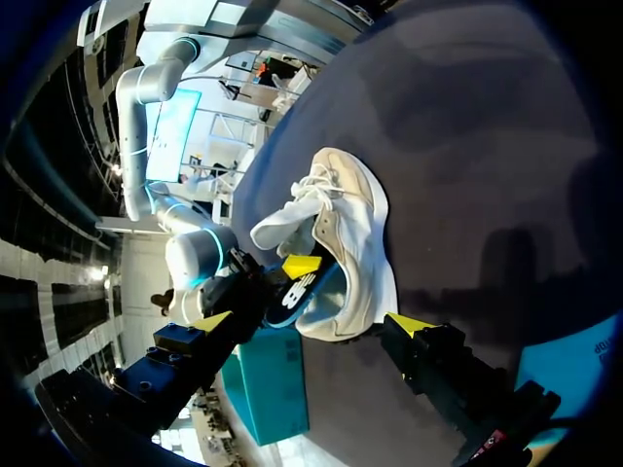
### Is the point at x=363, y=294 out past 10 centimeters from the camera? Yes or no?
Yes.

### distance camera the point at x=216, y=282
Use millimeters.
Approximately 305 millimeters.

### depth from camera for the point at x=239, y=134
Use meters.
Approximately 3.11 meters.

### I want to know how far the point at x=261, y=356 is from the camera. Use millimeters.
Approximately 359 millimeters.

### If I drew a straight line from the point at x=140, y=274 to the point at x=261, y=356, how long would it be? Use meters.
Approximately 7.21 meters.

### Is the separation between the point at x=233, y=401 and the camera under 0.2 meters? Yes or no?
No.

